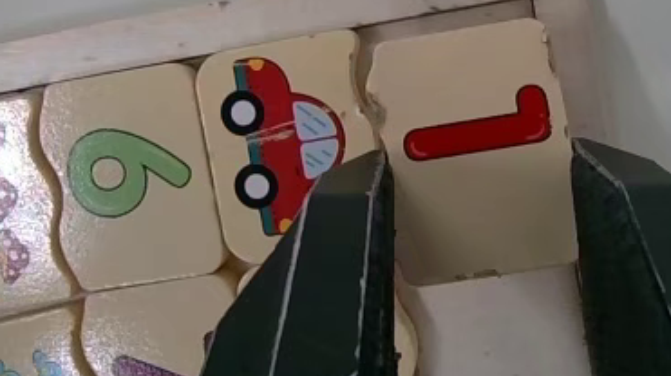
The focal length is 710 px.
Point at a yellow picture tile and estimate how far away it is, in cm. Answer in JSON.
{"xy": [122, 136], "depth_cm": 11.5}
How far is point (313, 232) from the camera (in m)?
0.076
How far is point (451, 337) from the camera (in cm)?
11.4
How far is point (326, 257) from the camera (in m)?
0.072
